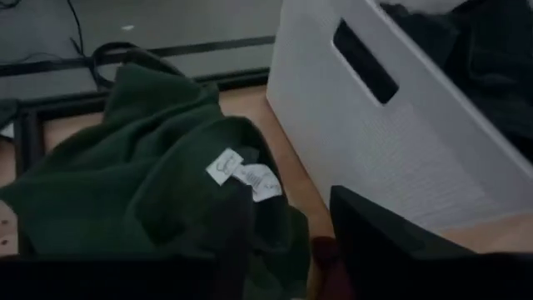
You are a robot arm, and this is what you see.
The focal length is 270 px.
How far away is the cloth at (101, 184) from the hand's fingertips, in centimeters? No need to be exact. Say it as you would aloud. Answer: Eighteen centimetres
